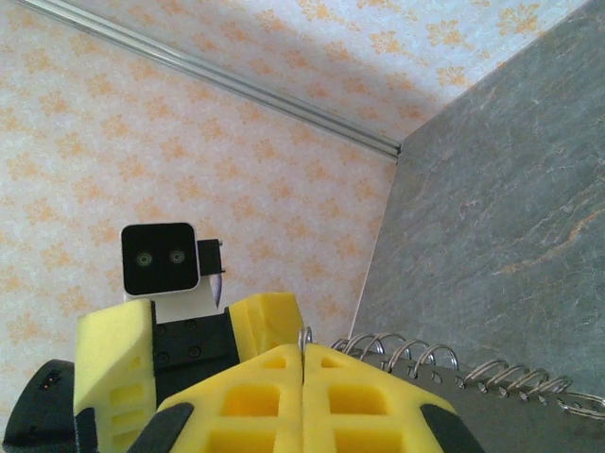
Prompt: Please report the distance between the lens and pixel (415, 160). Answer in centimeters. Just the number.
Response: 71.3

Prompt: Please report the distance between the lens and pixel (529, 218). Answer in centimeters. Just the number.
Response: 38.1

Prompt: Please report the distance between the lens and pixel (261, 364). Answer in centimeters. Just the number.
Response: 7.8

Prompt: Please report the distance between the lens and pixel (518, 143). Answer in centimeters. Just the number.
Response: 44.0

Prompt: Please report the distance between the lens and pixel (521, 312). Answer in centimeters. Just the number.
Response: 35.0

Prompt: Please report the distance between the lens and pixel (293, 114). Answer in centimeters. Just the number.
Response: 84.3

